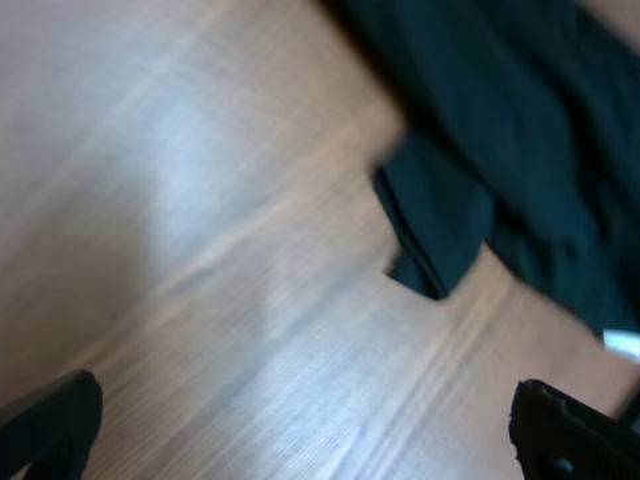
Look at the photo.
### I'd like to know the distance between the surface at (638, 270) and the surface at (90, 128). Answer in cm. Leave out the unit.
42.6

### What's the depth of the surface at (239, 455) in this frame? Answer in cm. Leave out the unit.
26.5

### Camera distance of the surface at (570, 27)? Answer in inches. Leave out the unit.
13.1

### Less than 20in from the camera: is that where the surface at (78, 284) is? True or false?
True

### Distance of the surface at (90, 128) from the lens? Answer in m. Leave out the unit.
0.218

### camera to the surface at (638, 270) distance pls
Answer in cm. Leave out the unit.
37.1

